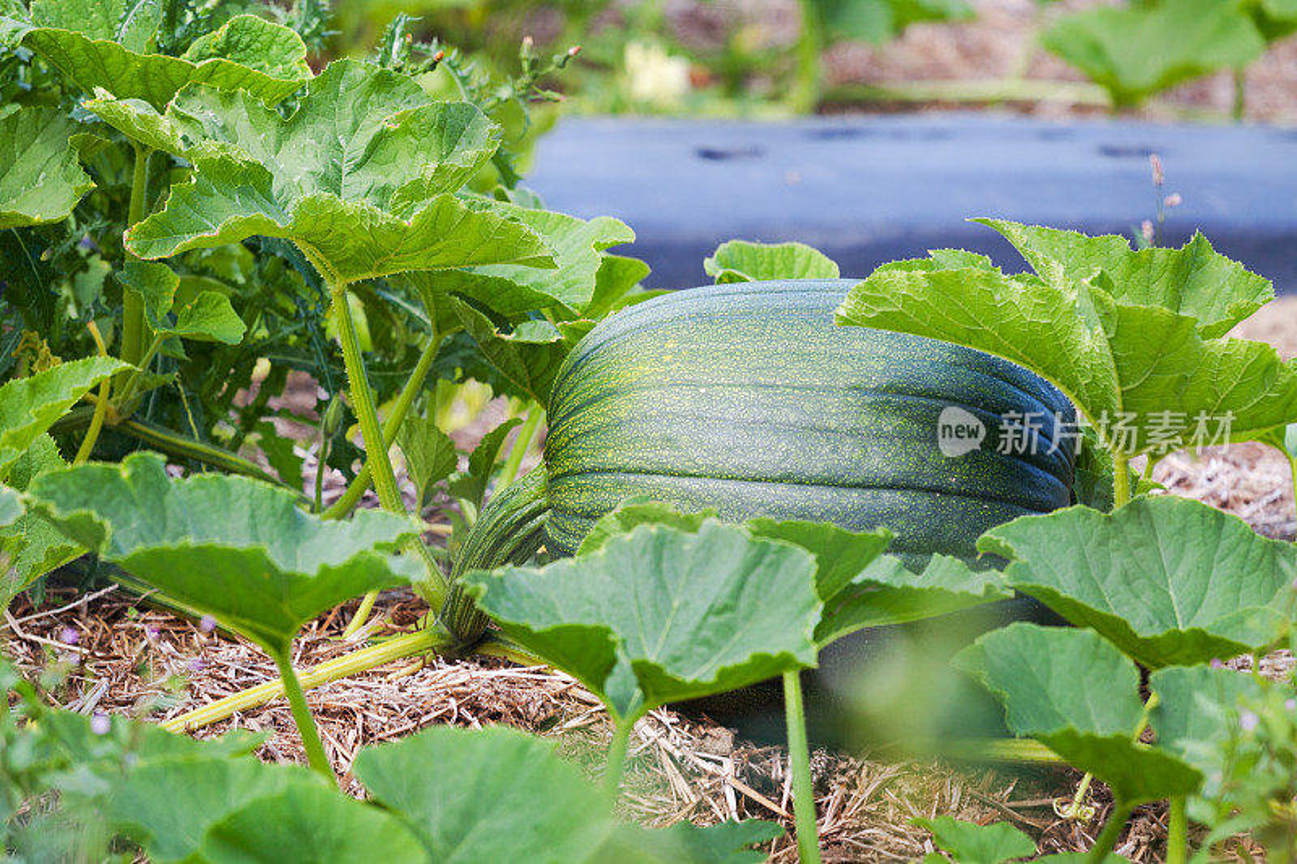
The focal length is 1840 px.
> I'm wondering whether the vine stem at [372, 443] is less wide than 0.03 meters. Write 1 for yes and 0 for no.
1
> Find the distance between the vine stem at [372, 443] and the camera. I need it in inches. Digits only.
56.0
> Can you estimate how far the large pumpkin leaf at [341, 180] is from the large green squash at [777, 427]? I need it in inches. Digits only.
14.5
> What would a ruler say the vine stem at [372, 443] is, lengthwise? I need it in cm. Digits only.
27.8
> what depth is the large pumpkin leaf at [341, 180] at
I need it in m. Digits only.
1.359
